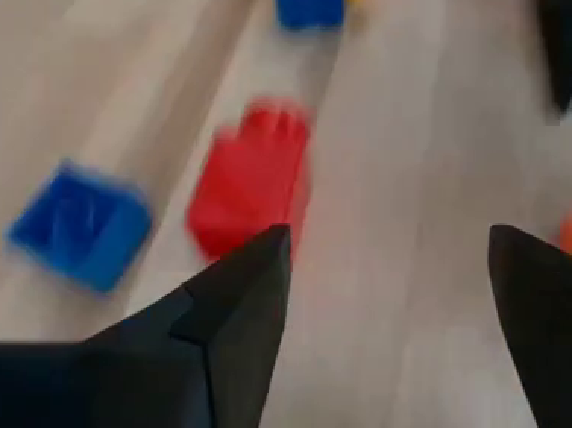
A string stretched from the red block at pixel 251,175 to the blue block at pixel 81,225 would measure 60 millimeters.
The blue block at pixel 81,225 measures 38 millimeters across.
